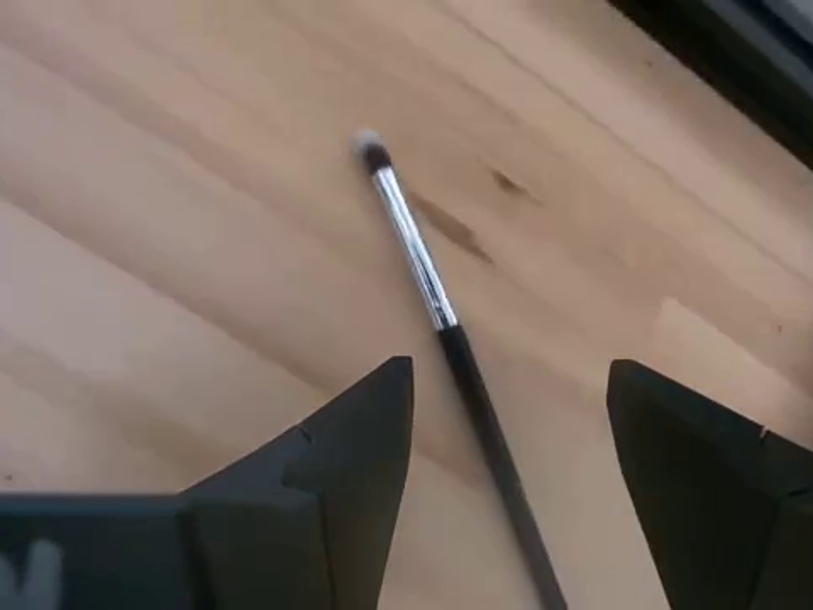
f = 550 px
Of the thin black-handled paintbrush @ (373,153) and the black frame rail @ (749,43), the one closer to the gripper's fingertips is the thin black-handled paintbrush.
